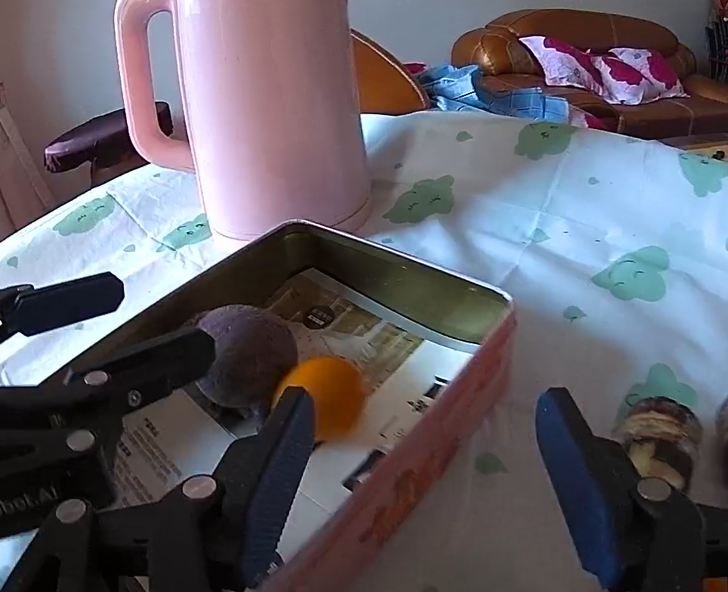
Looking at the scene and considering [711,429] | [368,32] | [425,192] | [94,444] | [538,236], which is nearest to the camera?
[94,444]

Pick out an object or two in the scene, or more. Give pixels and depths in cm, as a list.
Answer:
- purple fruit (254, 354): 19.3 cm
- orange (325, 384): 18.9 cm
- cloud-patterned cloth (644, 240): 28.3 cm

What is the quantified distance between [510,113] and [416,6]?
1373 mm

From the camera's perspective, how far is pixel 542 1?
238.5cm

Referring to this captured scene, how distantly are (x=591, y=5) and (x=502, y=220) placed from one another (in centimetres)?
323.1

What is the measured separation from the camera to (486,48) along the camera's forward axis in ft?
7.088

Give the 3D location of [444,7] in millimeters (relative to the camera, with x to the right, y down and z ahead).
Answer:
(418, -1652, 2267)

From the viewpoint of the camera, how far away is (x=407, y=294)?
24.7cm

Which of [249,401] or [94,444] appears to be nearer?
[94,444]

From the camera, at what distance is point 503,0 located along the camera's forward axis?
2.319m

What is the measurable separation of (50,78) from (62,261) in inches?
86.63

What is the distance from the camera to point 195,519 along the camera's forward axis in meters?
0.071

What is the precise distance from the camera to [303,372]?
194 millimetres

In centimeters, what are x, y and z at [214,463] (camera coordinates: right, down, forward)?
(-6.9, 7.6, 19.4)

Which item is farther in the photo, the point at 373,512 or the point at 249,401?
the point at 249,401

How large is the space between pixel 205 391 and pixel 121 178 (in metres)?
0.353

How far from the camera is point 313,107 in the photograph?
0.292 meters

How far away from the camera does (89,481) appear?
0.088 meters
